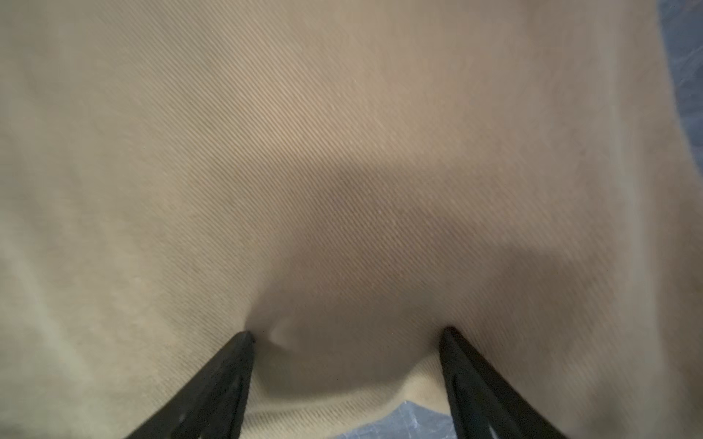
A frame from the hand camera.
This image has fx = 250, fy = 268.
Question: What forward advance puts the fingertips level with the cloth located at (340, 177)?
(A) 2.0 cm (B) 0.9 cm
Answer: A

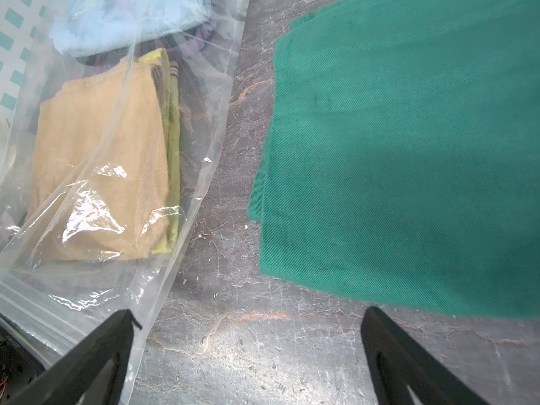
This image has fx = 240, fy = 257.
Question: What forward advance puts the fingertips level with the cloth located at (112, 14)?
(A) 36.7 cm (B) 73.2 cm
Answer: A

